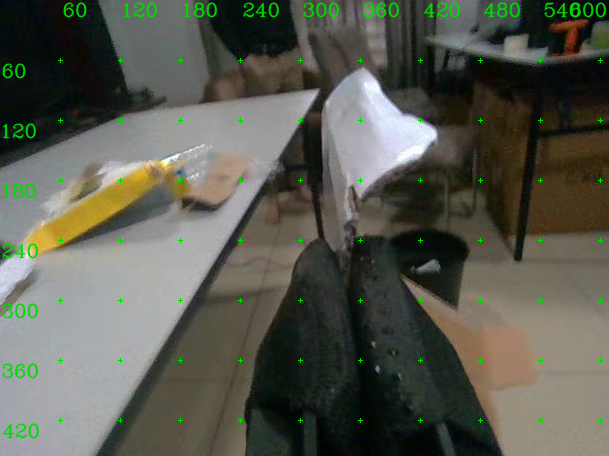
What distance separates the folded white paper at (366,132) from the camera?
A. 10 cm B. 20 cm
A. 10 cm
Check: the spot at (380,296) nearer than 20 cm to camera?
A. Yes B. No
A. Yes
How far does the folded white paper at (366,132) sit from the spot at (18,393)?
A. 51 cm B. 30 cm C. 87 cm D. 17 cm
B. 30 cm
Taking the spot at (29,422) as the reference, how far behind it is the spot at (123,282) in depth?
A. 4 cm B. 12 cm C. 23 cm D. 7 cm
B. 12 cm
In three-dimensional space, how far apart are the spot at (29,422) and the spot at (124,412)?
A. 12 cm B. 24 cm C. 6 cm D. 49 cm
C. 6 cm
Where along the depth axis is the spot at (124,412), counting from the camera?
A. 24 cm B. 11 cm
A. 24 cm
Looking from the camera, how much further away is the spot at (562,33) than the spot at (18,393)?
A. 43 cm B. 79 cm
B. 79 cm
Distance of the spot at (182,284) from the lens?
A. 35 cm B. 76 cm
A. 35 cm
